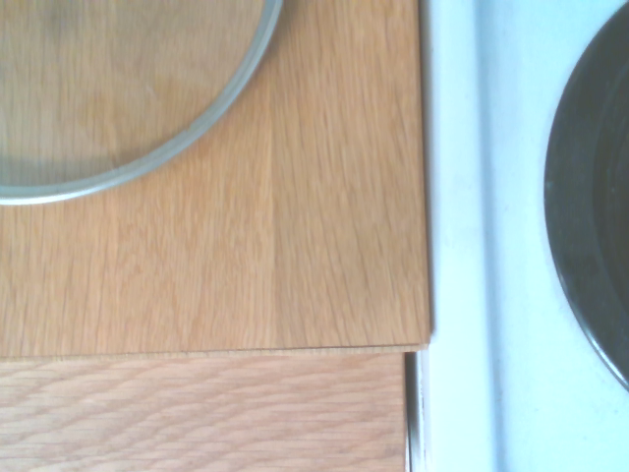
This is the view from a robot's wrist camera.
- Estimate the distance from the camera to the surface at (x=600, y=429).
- 197 mm
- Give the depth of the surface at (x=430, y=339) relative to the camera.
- 198 mm
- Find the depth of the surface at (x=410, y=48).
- 201 mm
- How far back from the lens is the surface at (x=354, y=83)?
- 201 mm
